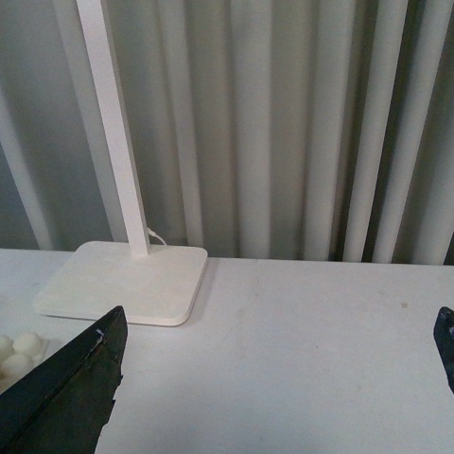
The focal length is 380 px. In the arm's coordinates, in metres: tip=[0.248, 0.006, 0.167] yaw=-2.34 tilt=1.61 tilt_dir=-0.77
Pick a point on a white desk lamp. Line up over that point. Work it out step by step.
White desk lamp: pixel (124, 285)
Where the gripper would land: below the picture
Error right in the picture: about -0.177 m
Error up in the picture: about 0.342 m
Picture right, in the arm's axes = (cos(yaw), sin(yaw)) = (cos(-2.34), sin(-2.34)) = (-0.696, -0.718)
Picture up, in the arm's axes = (-sin(yaw), cos(yaw)) = (0.718, -0.696)
Move = error right * picture right + error up * picture up = -0.177 * (-0.696, -0.718) + 0.342 * (0.718, -0.696) = (0.369, -0.111) m
Target = tip + move = (0.248, 0.006) + (0.369, -0.111) = (0.617, -0.105) m
Length of the move = sqrt(0.369^2 + (-0.111)^2) = 0.385 m
Lined up to begin with (within 0.02 m)? 0.385 >= 0.02, so no
